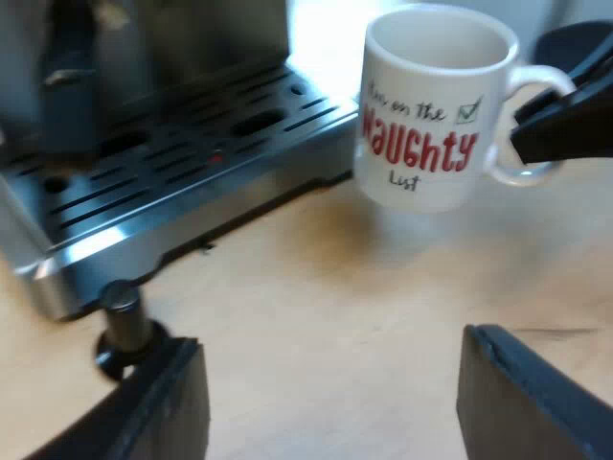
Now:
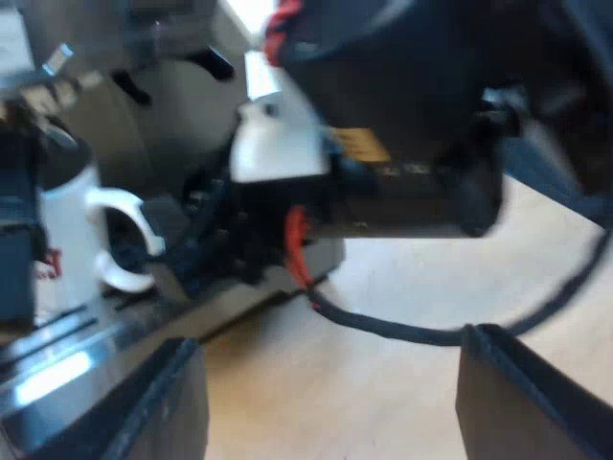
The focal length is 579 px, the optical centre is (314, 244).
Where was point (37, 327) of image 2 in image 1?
[90, 194]
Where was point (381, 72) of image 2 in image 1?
out of view
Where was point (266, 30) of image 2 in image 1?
out of view
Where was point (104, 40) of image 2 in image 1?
out of view
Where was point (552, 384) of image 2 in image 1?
on the gripper
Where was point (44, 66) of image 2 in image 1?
out of view
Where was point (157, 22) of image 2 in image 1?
out of view
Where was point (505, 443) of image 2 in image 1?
on the gripper
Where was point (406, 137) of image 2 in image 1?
out of view
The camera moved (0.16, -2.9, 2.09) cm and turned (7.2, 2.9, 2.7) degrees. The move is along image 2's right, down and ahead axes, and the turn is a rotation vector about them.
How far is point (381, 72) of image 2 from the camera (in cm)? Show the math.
Same point in image 1: out of view, so can't triangulate
Estimated depth ≈ 16.0 cm
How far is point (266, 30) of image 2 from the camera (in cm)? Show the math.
Same point in image 1: out of view, so can't triangulate
Estimated depth ≈ 17.8 cm
